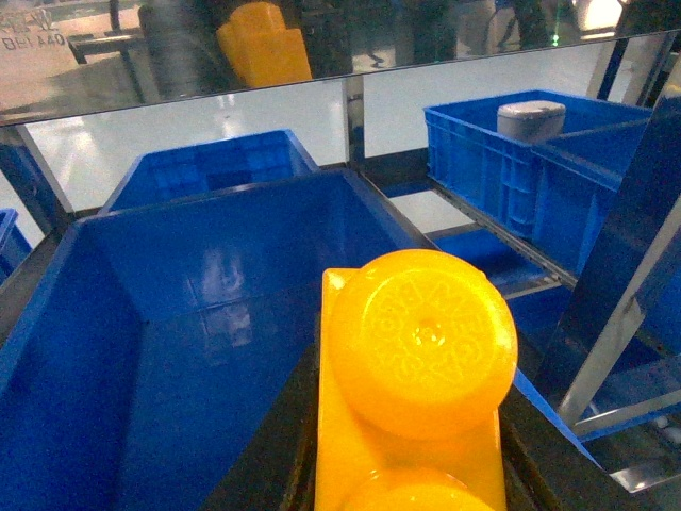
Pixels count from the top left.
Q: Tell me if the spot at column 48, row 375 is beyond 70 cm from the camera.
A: no
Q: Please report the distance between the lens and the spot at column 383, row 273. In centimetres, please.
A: Close to 7.0 cm.
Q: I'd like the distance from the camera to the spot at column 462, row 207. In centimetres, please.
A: I'd estimate 98.2 cm.
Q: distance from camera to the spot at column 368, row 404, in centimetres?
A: The spot at column 368, row 404 sits about 6.5 cm away.
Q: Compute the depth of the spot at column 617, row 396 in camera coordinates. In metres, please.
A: Looks like 0.461 m.
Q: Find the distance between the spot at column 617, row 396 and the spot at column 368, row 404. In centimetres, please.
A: Looks like 50.5 cm.
